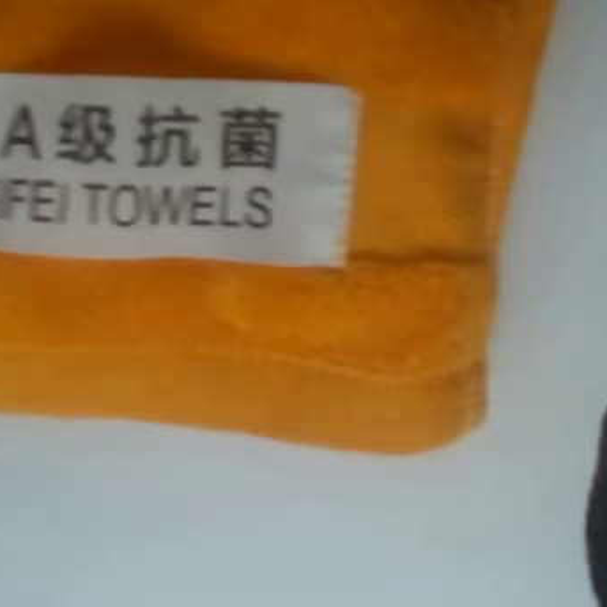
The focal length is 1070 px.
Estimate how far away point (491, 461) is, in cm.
19.2
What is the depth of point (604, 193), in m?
0.185
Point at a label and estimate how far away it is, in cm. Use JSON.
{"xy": [121, 167], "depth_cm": 17.6}
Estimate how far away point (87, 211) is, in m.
0.178
